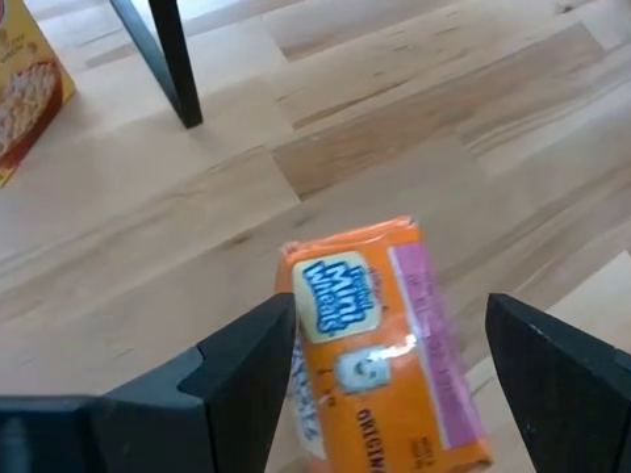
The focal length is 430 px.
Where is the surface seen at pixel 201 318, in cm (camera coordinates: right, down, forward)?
(-5.8, 4.3, 22.6)

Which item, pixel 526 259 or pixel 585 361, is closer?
pixel 585 361

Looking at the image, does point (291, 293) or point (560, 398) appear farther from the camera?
point (291, 293)

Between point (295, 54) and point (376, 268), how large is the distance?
220mm

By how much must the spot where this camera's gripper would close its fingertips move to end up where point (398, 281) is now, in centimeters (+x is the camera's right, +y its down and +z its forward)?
(0.2, -0.8, 0.6)

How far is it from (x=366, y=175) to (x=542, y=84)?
0.541 ft

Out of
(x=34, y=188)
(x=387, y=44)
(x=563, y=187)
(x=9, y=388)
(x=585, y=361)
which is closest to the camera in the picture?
(x=585, y=361)

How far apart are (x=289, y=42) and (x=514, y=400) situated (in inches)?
10.66

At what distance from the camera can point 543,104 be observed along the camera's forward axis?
0.984ft

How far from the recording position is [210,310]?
22.8 cm

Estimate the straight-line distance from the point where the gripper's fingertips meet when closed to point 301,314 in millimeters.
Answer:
24

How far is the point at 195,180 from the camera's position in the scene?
0.252m

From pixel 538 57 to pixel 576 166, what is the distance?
0.096 meters

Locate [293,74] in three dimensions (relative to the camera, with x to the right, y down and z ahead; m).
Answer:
(-0.014, -0.107, 0.284)

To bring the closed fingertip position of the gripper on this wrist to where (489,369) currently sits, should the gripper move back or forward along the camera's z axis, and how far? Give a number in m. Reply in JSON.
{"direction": "forward", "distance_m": 0.123}

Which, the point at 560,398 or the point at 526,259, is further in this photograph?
the point at 526,259

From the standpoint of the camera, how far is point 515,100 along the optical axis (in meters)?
0.298

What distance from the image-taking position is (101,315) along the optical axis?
22.3 centimetres

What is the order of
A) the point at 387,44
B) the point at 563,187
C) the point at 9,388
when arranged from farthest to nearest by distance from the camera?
the point at 387,44, the point at 563,187, the point at 9,388

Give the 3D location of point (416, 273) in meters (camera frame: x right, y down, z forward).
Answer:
(0.028, 0.010, 0.116)

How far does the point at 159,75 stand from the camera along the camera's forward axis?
27.0cm

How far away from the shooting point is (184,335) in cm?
22.3

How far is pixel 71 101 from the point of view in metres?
0.260

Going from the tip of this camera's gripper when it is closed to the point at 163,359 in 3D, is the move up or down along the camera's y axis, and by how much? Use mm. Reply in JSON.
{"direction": "down", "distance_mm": 41}

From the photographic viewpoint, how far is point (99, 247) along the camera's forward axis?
9.20 inches

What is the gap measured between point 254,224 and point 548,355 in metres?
0.191

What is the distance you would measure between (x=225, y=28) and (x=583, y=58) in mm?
275
